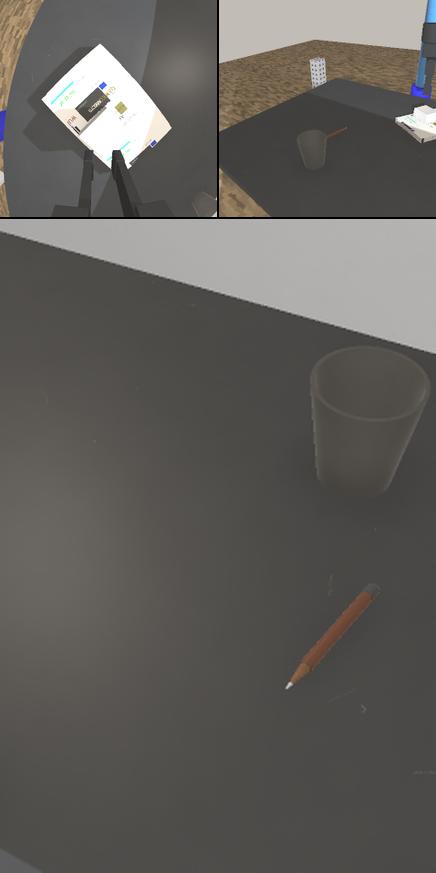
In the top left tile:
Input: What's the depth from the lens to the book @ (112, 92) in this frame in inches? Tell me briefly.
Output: The book @ (112, 92) is at a depth of 8.4 in.
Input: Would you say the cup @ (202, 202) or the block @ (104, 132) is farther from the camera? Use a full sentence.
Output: Of the cup @ (202, 202) and the block @ (104, 132), the more distant from the viewpoint is the cup.
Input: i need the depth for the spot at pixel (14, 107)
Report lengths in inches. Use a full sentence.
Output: The range from the camera to the spot at pixel (14, 107) is 8.3 in.
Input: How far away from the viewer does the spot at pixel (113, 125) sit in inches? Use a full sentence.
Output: The camera is separated from the spot at pixel (113, 125) by 7.3 in.
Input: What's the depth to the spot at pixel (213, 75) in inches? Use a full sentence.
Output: From the viewpoint of this photo, the spot at pixel (213, 75) is 10.0 in away.
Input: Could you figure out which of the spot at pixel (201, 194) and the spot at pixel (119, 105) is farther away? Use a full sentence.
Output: Checking the spot at pixel (201, 194) against the spot at pixel (119, 105), the farther from the camera turns out to be the spot at pixel (201, 194).
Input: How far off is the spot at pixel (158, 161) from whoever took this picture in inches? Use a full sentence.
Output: Looking through the camera, the spot at pixel (158, 161) is about 10.1 in away.
